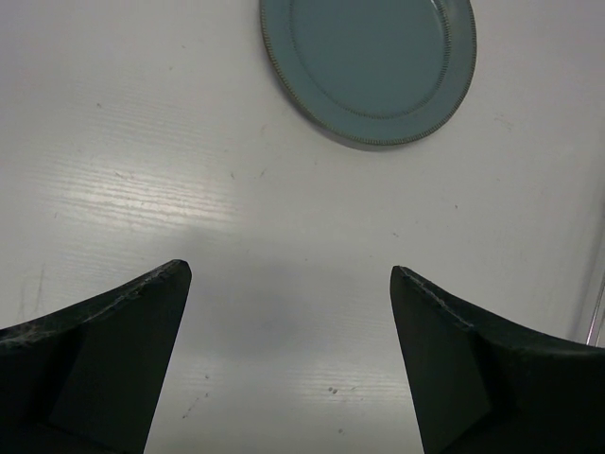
Q1. Please tell me the depth of the point at (x=190, y=399) as seen from the camera.
A1. 0.309 m.

Q2. The point at (x=367, y=226) is how far from the point at (x=84, y=185)?
A2. 0.243 m.

Q3. Would you say the point at (x=172, y=24) or the point at (x=406, y=263) is farther from the camera?
A3. The point at (x=406, y=263).

Q4. I want to know how far the point at (x=509, y=287) is from the camera.
A4. 0.404 m.

Q5. Distance of the point at (x=84, y=185) from the lens?
A5. 0.287 m.

Q6. Is the point at (x=273, y=419) nearer than 0.2 m to the camera or not? Reply YES or NO.
A6. NO.

